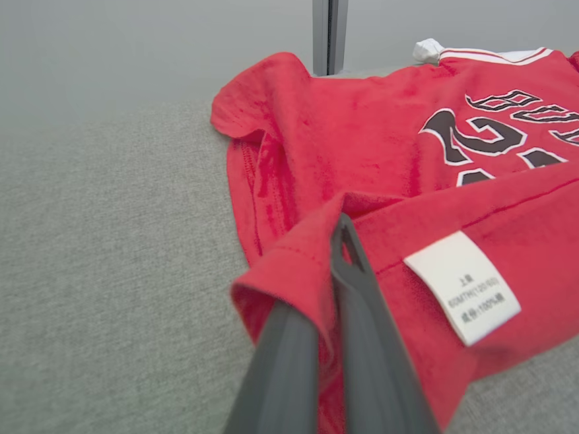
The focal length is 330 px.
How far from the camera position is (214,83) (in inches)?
22.49

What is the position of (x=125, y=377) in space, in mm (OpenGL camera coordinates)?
(-57, -57, -124)

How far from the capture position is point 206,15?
0.50 metres

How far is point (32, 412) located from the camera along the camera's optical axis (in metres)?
0.12

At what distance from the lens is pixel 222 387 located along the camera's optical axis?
0.12 metres

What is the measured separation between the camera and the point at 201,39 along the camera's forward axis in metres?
0.52

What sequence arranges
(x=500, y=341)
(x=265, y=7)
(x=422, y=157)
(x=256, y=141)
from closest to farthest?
1. (x=500, y=341)
2. (x=422, y=157)
3. (x=256, y=141)
4. (x=265, y=7)

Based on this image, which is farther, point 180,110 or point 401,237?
point 180,110

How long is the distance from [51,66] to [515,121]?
61.1 cm

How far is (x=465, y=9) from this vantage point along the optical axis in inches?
22.56

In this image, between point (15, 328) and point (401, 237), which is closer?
point (401, 237)

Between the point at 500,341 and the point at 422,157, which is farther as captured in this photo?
the point at 422,157

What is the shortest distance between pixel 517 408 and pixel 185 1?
0.59 meters

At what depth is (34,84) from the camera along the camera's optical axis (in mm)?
514

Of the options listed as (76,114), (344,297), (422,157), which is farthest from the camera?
(76,114)

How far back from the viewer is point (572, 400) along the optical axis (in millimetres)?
101

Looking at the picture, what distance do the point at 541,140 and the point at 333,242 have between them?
0.20m

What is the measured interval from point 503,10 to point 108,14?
2.384ft

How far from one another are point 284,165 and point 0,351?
0.474ft

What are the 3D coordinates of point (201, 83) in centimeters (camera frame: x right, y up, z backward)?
(-15.0, 23.1, -56.8)

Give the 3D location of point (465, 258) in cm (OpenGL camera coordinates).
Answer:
(6.2, -1.5, -10.6)

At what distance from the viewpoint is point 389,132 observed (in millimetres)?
208

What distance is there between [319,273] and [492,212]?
8.8 centimetres
